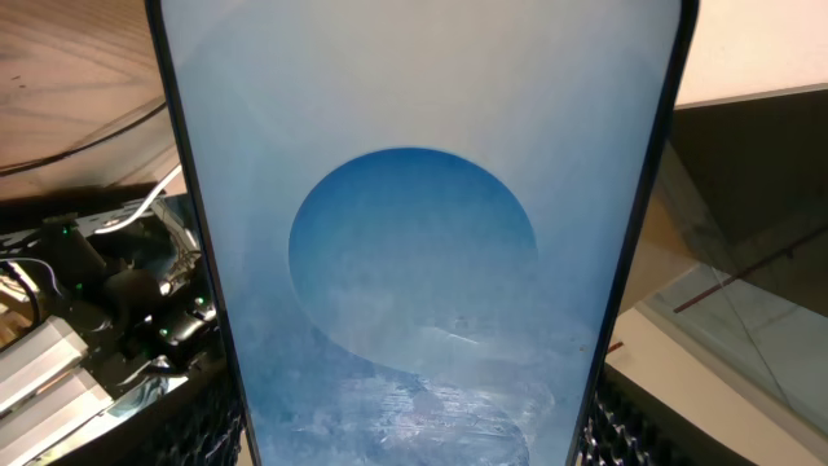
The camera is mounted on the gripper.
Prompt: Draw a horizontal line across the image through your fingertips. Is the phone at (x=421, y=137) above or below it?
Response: above

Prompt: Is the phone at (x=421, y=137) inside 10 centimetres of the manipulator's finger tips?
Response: yes

